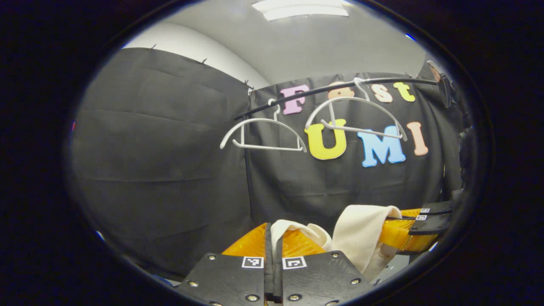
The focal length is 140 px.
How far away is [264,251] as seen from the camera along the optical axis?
79mm

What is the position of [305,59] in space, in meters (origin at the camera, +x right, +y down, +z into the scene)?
(0.655, -2.058, 1.904)

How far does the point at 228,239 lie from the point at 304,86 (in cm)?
156.8

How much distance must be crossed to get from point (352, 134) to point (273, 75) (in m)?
2.603

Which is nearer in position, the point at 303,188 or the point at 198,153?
the point at 198,153

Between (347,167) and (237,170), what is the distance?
2.623ft

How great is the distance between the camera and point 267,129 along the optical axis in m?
1.141

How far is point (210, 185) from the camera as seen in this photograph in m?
0.782

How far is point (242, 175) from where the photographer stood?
40.50 inches

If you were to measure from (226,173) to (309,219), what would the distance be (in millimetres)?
698

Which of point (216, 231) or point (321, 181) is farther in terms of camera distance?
point (321, 181)

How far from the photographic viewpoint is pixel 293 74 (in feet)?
8.046

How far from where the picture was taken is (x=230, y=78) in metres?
1.148

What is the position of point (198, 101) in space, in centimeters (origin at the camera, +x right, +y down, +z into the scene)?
(-52.3, -43.3, 80.7)

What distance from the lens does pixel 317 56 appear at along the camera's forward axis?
1.808m

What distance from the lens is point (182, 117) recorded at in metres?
0.690

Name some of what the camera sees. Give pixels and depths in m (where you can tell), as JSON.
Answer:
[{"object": "dark rail", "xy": [340, 86], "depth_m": 0.322}, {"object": "cream garment", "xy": [361, 238]}]

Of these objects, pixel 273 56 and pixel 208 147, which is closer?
pixel 208 147
